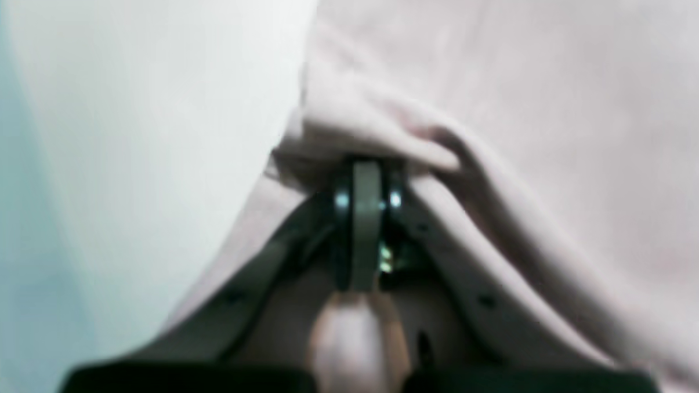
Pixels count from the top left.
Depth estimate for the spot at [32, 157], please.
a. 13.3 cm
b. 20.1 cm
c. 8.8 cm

a

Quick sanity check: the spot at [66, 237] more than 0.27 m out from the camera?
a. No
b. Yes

a

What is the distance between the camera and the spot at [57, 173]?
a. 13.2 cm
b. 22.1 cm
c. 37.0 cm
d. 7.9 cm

a

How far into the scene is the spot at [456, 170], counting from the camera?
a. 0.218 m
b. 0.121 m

b

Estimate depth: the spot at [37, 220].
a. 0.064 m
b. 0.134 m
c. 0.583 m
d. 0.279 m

b

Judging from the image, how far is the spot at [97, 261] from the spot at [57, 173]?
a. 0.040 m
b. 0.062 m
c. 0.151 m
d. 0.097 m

a

